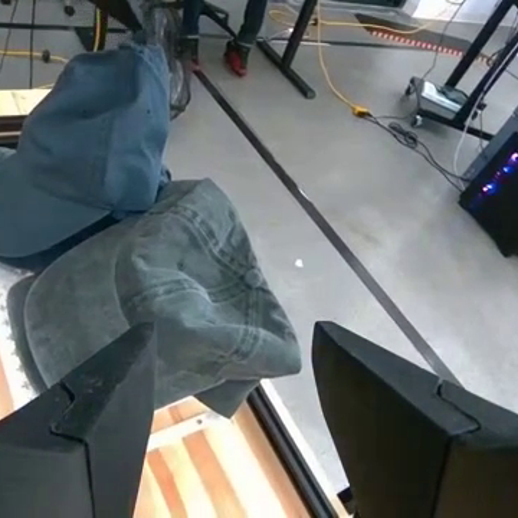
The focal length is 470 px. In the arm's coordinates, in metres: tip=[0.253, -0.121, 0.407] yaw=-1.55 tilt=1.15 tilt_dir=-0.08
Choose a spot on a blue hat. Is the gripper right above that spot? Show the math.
Blue hat: pixel (81, 174)
Where the gripper would land: below the picture
Offset right in the picture ≈ -0.078 m
Offset up in the picture ≈ 0.274 m
Picture right, in the arm's axes = (cos(yaw), sin(yaw)) = (cos(-1.55), sin(-1.55)) = (0.021, -1.000)
Picture up, in the arm's axes = (-sin(yaw), cos(yaw)) = (1.000, 0.021)
Move = offset right * picture right + offset up * picture up = -0.078 * (0.021, -1.000) + 0.274 * (1.000, 0.021) = (0.272, 0.084) m
Goal = tip + move = (0.253, -0.121) + (0.272, 0.084) = (0.525, -0.037) m
Distance to move = sqrt(0.272^2 + 0.084^2) = 0.285 m
Lined up (within 0.02 m)? 0.285 >= 0.02, so no
